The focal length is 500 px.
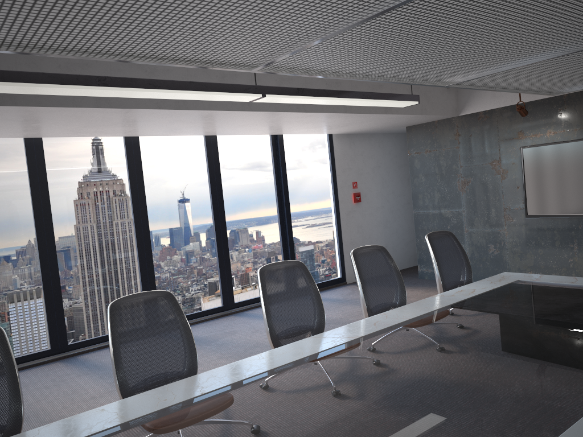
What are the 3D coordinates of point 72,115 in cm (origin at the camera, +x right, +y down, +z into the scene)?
(-196, -92, 452)

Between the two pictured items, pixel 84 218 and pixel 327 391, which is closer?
pixel 327 391

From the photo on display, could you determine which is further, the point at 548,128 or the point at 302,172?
the point at 302,172

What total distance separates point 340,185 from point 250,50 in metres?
6.40

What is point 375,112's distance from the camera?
6.43 m

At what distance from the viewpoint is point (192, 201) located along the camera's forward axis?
6992 millimetres

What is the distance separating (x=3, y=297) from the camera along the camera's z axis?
5572mm

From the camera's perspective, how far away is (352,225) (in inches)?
344

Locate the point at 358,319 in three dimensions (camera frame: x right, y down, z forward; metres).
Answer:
(0.84, 1.26, 6.28)

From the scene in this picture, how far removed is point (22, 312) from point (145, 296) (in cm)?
353

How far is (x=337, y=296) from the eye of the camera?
774 centimetres

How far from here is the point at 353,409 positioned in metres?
2.09

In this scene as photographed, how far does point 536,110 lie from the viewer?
663 centimetres

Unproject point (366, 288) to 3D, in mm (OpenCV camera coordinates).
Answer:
(575, 540, 3878)

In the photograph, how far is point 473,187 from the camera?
748 centimetres

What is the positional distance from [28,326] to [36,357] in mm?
372

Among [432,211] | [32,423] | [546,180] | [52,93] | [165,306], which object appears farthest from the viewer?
[432,211]

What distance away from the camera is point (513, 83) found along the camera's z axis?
384cm

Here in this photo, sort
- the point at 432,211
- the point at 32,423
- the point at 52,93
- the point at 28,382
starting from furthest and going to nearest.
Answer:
1. the point at 432,211
2. the point at 28,382
3. the point at 32,423
4. the point at 52,93

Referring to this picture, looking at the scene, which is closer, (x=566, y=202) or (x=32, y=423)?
(x=32, y=423)

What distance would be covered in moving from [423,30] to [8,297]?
5.31m

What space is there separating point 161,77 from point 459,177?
4827 millimetres

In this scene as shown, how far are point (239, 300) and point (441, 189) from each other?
3.56 metres
